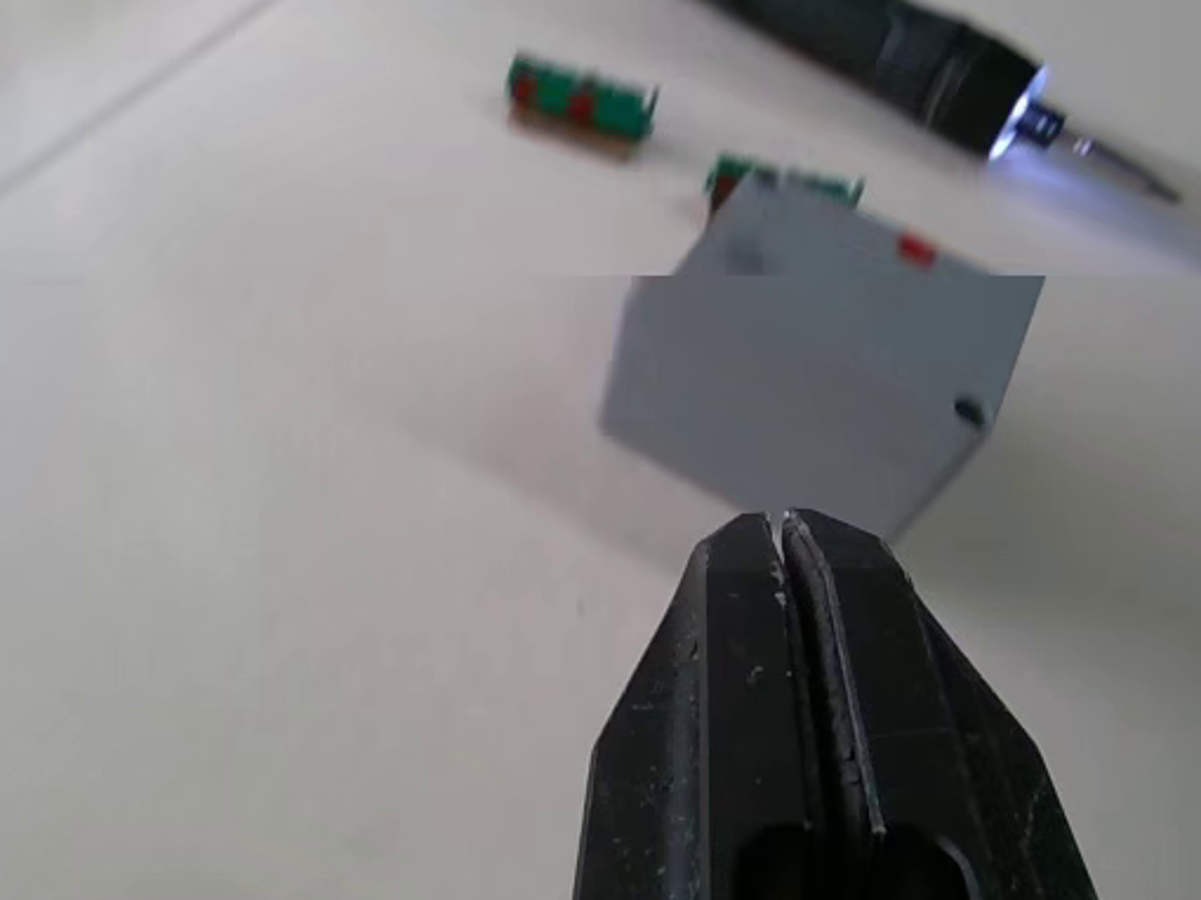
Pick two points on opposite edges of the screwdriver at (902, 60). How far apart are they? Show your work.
True span ≈ 3.6 cm
Edges: (882, 96), (931, 13)
Span in the image = sqrt((931 - 882)^2 + (96 - 13)^2) = 96 px
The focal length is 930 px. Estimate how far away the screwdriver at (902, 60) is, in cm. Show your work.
Depth = focal length * true span / span in the image = 930 * 3.6 / 96 = 34.9 cm
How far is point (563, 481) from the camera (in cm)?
23.0
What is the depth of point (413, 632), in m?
0.198
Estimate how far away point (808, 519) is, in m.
0.086
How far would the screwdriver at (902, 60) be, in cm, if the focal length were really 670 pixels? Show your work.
Depth = focal length * true span / span in the image = 670 * 3.6 / 96 = 25.1 cm
